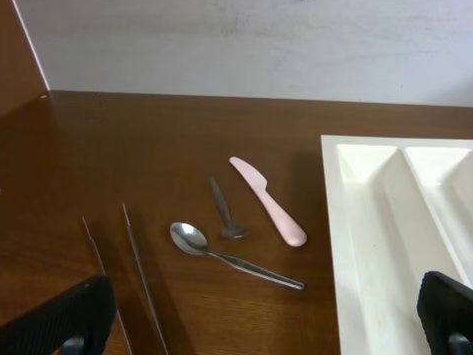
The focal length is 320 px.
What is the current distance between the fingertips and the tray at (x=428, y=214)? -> Around 24.4 cm, I'd say.
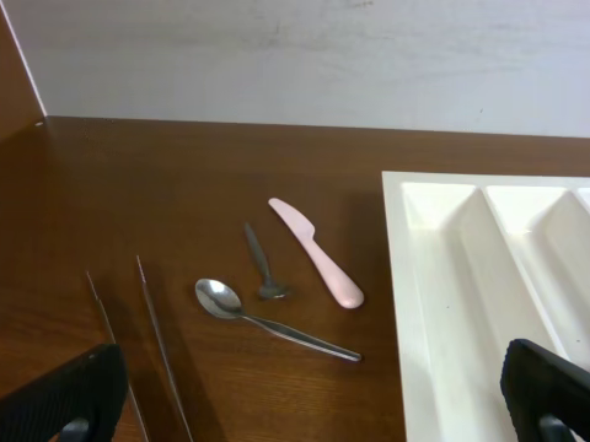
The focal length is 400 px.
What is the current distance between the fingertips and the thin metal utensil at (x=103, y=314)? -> Around 28.3 cm, I'd say.
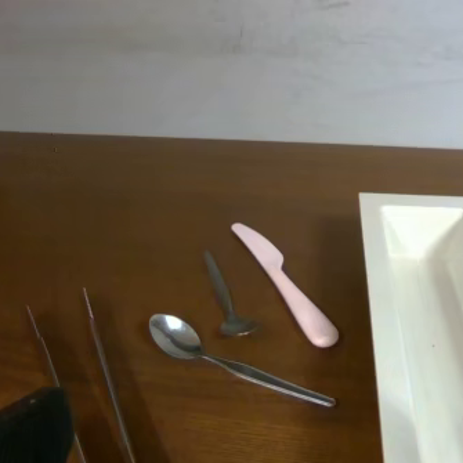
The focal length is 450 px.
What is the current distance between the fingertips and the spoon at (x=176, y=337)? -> Around 24.7 cm, I'd say.
